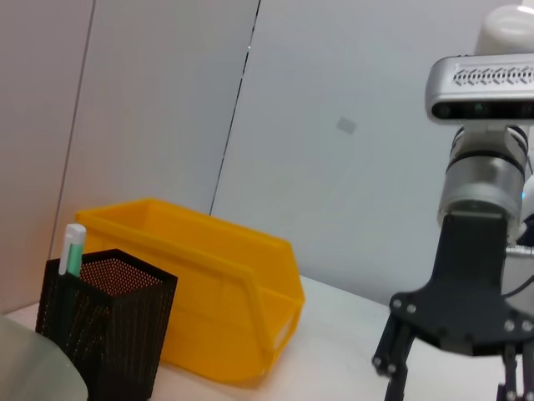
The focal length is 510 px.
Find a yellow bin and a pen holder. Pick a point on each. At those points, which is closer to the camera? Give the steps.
Yellow bin: pixel (209, 292), depth ≈ 45.6 cm
Pen holder: pixel (104, 335), depth ≈ 35.4 cm
Comparison: 35.4 < 45.6
Answer: pen holder
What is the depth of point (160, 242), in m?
0.459
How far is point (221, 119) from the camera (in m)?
0.854
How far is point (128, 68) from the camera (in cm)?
57.7
